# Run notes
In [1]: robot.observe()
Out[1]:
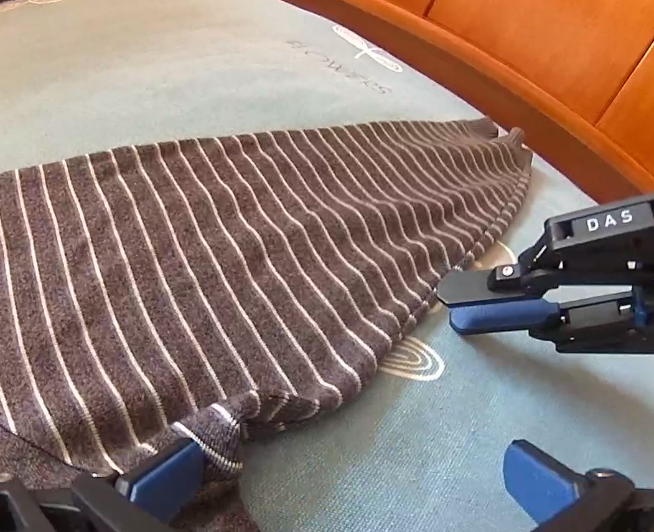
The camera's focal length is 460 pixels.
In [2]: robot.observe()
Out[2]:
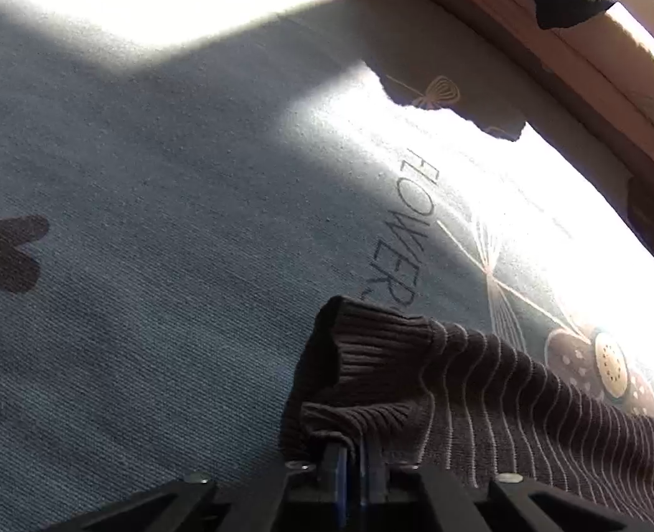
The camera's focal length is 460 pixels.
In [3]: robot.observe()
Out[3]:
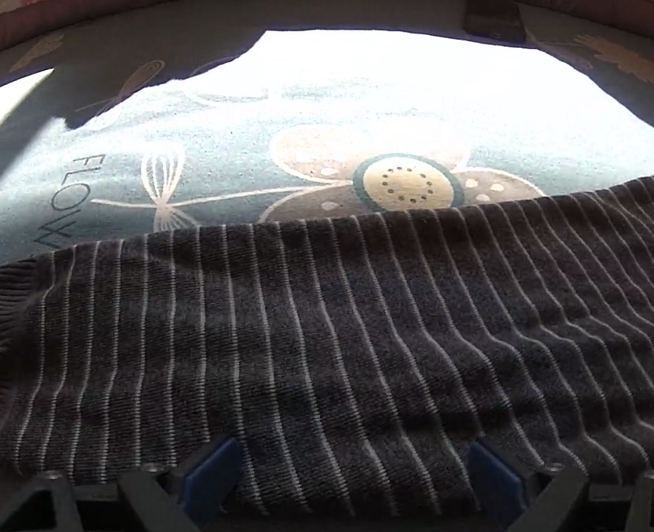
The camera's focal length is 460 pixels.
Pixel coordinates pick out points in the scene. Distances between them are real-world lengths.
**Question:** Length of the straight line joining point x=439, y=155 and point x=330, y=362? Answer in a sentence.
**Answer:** The real-world distance between point x=439, y=155 and point x=330, y=362 is approximately 17.1 cm.

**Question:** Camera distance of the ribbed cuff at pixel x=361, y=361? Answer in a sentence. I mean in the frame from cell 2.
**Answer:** The camera is separated from the ribbed cuff at pixel x=361, y=361 by 16.7 cm.

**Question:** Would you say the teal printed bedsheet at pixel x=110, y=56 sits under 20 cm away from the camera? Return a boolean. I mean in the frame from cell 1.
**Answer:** False

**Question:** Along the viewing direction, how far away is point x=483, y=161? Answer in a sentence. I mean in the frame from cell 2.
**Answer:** The distance from the camera to point x=483, y=161 is 35.6 cm.

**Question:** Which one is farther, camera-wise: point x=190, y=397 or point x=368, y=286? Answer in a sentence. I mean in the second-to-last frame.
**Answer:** Between point x=368, y=286 and point x=190, y=397, the one that lies farther from the camera is point x=368, y=286.

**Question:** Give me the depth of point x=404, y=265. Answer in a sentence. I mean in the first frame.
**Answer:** Point x=404, y=265 sits 27.7 cm from the camera.

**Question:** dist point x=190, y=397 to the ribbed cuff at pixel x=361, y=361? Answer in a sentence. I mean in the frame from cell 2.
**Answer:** A straight line from point x=190, y=397 to the ribbed cuff at pixel x=361, y=361 would be 6.4 cm long.

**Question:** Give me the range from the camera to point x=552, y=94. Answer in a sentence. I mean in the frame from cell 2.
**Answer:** Relative to the camera, point x=552, y=94 sits at a depth of 62.8 cm.

